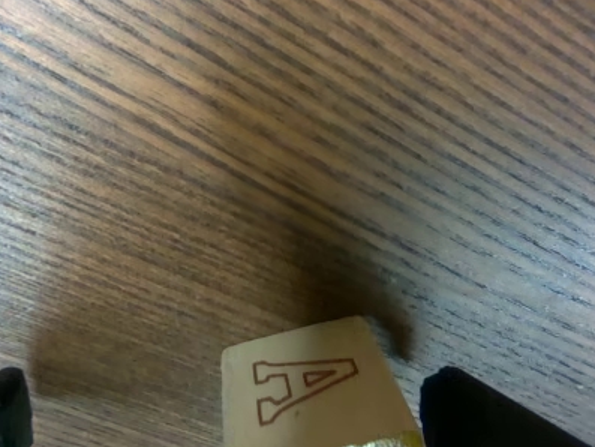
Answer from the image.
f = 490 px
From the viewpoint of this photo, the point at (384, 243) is 10 centimetres away.
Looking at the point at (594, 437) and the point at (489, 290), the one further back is the point at (594, 437).
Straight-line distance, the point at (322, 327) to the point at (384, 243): 2 centimetres.
